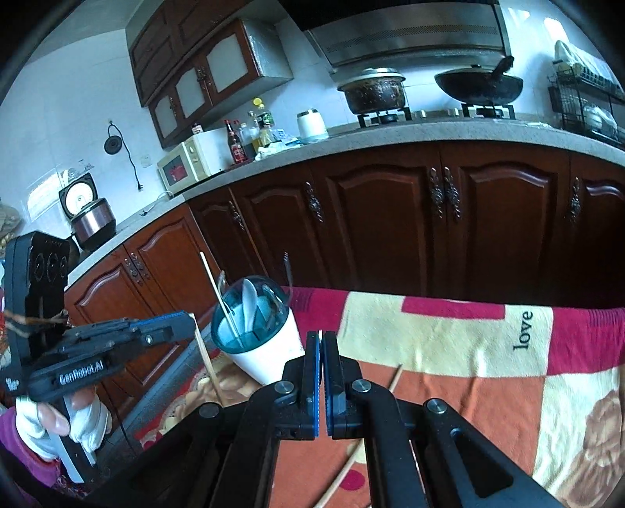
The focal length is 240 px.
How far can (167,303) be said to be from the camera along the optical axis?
1.097 metres

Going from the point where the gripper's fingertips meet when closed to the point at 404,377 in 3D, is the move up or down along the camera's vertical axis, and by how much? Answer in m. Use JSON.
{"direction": "down", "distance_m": 0.104}

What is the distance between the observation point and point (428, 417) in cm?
6.0

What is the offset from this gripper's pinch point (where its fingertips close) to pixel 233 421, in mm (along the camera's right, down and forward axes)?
(-28, 11, -63)

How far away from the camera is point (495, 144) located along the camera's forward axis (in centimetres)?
40.4

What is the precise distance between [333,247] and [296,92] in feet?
3.117

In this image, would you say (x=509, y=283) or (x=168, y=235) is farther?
(x=168, y=235)

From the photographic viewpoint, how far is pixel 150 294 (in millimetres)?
1011

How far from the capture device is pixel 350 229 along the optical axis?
0.798 m

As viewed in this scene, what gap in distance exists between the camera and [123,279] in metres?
0.878

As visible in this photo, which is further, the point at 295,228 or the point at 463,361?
the point at 295,228

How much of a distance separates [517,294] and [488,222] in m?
0.292

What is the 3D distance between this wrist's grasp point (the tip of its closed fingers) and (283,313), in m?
0.190

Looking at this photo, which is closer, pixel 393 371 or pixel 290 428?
pixel 290 428

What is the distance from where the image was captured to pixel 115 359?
0.333 feet

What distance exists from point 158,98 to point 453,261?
2.029 metres

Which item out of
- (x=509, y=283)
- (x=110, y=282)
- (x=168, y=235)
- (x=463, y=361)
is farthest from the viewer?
(x=168, y=235)

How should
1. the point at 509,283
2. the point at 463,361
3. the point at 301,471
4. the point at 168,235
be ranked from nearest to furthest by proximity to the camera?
the point at 301,471 → the point at 463,361 → the point at 509,283 → the point at 168,235

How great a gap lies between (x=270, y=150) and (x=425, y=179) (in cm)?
63.8

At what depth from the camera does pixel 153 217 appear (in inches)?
38.67

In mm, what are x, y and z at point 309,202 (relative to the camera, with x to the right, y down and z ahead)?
(-19, -260, 804)

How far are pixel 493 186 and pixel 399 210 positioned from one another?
0.966ft

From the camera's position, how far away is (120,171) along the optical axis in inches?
44.48

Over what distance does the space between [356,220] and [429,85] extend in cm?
79.1

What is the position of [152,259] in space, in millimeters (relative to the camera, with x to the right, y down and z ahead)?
(-815, -90, 1009)

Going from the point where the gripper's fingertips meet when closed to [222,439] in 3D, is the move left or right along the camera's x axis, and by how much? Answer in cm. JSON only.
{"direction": "left", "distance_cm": 3.0}

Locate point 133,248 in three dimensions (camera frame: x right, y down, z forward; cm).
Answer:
(-87.4, -14.1, 91.0)
